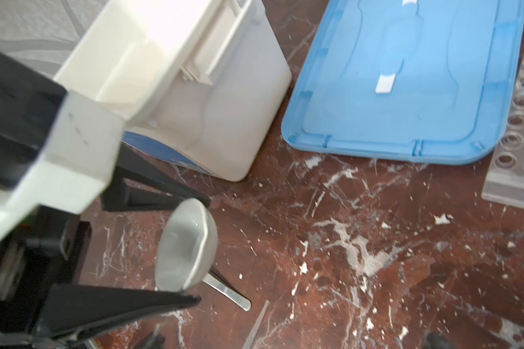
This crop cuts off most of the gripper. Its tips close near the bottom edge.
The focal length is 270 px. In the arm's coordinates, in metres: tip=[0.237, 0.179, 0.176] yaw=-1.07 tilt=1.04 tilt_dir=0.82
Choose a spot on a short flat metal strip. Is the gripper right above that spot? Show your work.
Short flat metal strip: pixel (229, 292)
Spot straight below the gripper: (382, 345)
Gap right in the image ≈ -0.166 m
Gap up in the image ≈ 0.052 m
Image right, in the arm's axes = (cos(yaw), sin(yaw)) = (cos(-1.07), sin(-1.07)) = (0.480, -0.877)
Image up, in the arm's axes = (-sin(yaw), cos(yaw)) = (0.877, 0.480)
Move = gap right · image right + gap up · image up = -0.166 · (0.480, -0.877) + 0.052 · (0.877, 0.480) = (-0.034, 0.171) m
Goal = tip + move = (0.237, 0.179) + (-0.034, 0.171) = (0.203, 0.350) m
Distance to move = √((-0.034)² + 0.171²) = 0.174 m
Lined up (within 0.02 m)? 0.174 ≥ 0.02, so no
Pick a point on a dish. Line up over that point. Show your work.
Dish: pixel (186, 251)
Spot straight below the gripper: (382, 345)
Gap right in the image ≈ -0.099 m
Gap up in the image ≈ 0.055 m
Image right, in the arm's axes = (cos(yaw), sin(yaw)) = (cos(-1.07), sin(-1.07)) = (0.480, -0.877)
Image up, in the arm's axes = (-sin(yaw), cos(yaw)) = (0.877, 0.480)
Move = gap right · image right + gap up · image up = -0.099 · (0.480, -0.877) + 0.055 · (0.877, 0.480) = (0.001, 0.113) m
Goal = tip + move = (0.237, 0.179) + (0.001, 0.113) = (0.238, 0.292) m
Distance to move = √(0.001² + 0.113²) = 0.113 m
Lined up already (within 0.02 m)? 0.113 ≥ 0.02, so no
